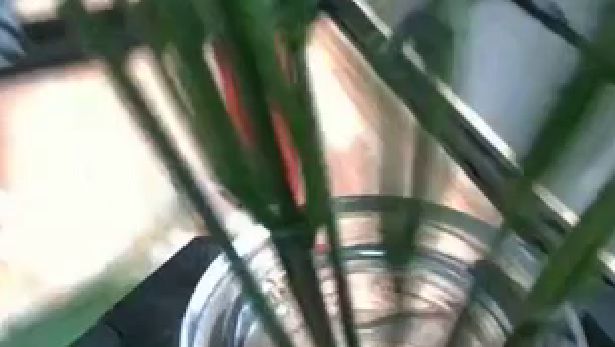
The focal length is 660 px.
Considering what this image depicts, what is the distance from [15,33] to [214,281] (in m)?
0.566

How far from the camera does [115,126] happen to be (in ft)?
1.685

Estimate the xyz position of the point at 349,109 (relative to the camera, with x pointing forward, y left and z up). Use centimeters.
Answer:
(52.5, -3.4, 5.1)

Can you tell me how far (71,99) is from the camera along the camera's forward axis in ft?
1.769

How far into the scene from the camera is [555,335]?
0.257 feet

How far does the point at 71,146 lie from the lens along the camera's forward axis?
1.624 ft

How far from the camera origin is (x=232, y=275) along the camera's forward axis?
0.290ft

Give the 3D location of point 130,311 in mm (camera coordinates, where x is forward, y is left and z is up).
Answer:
(76, 20, -16)

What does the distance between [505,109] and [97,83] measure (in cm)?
157.5

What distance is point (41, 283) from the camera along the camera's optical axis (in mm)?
400

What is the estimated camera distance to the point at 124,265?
0.409 metres

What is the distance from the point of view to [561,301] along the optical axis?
0.080 m

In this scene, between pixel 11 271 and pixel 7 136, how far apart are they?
0.461 feet

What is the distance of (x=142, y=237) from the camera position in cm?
42.6

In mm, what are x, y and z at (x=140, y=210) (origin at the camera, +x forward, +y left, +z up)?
(443, 112, -25)
